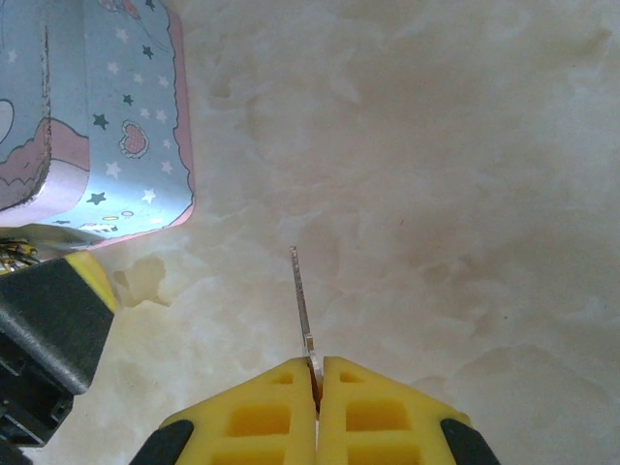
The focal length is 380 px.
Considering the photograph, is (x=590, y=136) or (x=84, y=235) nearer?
(x=590, y=136)

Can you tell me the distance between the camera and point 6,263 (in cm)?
17.2

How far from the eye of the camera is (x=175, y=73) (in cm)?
19.5

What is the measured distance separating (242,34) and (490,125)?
129 millimetres

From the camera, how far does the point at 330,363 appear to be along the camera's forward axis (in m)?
0.09

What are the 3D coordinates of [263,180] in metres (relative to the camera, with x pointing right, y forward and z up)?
(-0.022, 0.178, 0.026)

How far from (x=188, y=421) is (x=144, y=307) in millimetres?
154

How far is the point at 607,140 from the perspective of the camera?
12.2 centimetres

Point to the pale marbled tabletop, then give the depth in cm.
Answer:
(435, 195), 14.3 cm

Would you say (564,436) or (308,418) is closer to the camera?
(308,418)

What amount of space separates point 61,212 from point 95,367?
2.70 inches

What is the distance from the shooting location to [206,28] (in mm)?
203

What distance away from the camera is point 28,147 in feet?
0.43

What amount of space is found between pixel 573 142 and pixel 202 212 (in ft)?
0.52

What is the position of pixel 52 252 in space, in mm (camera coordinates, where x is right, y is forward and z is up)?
(-132, 193, -8)

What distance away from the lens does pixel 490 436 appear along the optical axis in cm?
12.8

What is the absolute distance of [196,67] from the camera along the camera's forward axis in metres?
0.20

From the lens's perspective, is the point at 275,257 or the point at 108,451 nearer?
the point at 275,257
